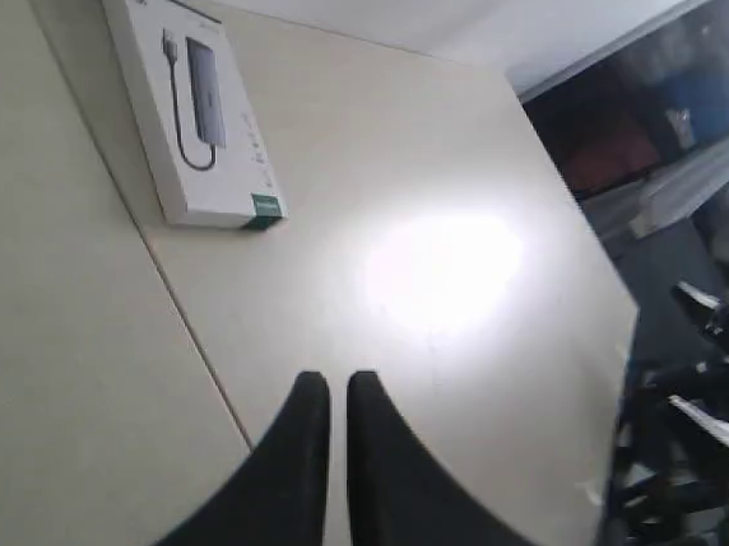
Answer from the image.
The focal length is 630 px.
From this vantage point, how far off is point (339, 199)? 64.5 centimeters.
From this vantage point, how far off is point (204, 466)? 38.2 centimeters.
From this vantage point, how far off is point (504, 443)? 71.0 centimeters.
